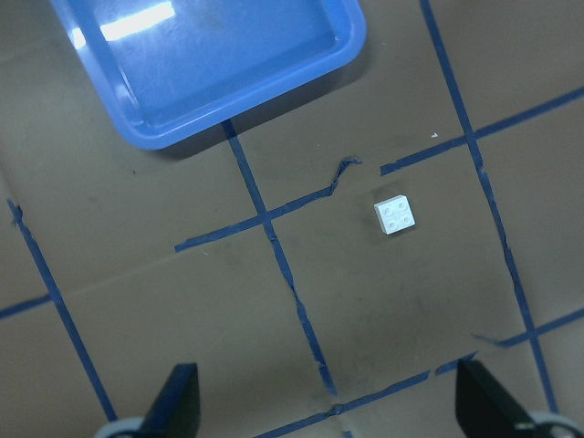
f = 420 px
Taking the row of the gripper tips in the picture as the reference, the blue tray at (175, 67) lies above it.
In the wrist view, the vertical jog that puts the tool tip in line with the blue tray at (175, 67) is 0.181 metres up.
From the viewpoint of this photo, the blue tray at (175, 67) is 0.434 metres away.
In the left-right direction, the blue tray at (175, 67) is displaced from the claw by 0.134 metres left.
